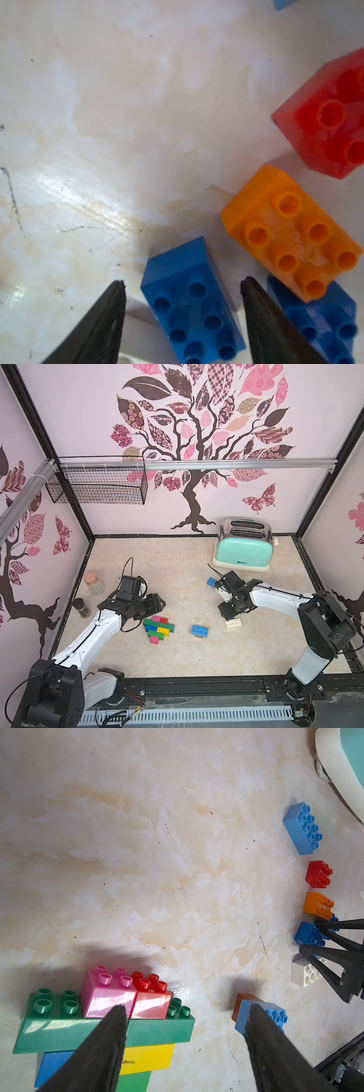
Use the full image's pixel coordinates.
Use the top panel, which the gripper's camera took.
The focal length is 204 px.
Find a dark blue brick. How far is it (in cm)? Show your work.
Pixel: (192, 301)
Opposite edges: (158, 323), (224, 294)
Apparent span = √((224 − 158)² + (323 − 294)²) = 72 px
Actual span ≈ 3.0 cm
Depth = focal length × actual span ÷ apparent span = 204 × 3.0 ÷ 72 = 8.5 cm
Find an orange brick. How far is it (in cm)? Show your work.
Pixel: (293, 233)
Opposite edges: (261, 264), (319, 206)
Apparent span = √((319 − 261)² + (264 − 206)²) = 82 px
Actual span ≈ 3.2 cm
Depth = focal length × actual span ÷ apparent span = 204 × 3.2 ÷ 82 = 8.0 cm
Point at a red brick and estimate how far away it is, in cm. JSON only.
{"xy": [340, 116], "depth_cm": 7.0}
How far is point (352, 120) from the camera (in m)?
0.07
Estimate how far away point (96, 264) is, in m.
0.11
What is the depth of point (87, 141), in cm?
9.6
